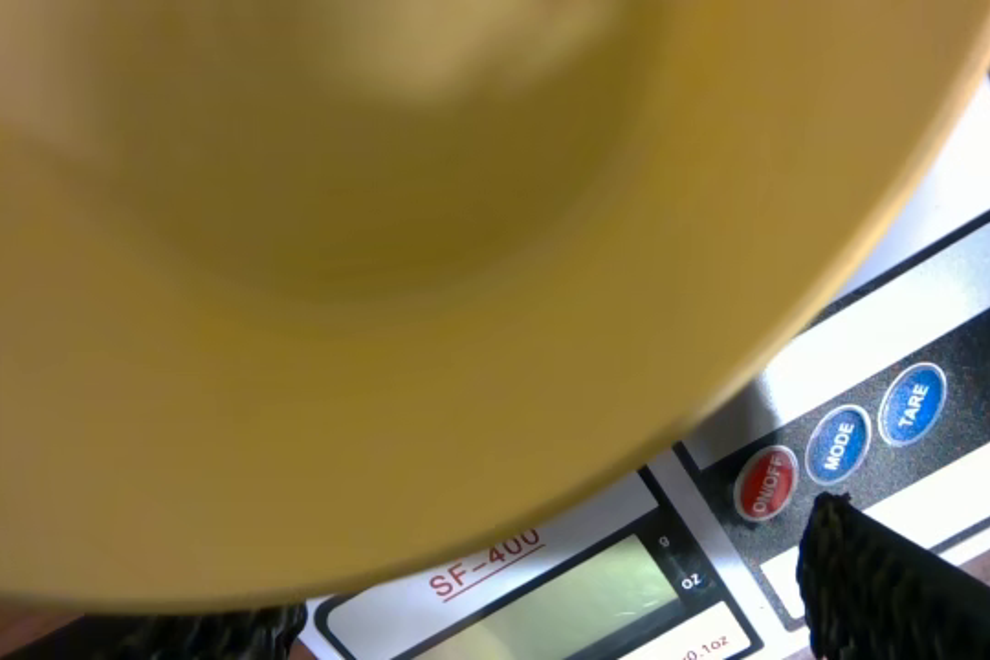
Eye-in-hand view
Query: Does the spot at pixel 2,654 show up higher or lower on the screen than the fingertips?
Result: lower
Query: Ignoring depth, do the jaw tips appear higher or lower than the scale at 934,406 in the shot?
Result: lower
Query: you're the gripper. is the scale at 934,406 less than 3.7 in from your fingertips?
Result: yes
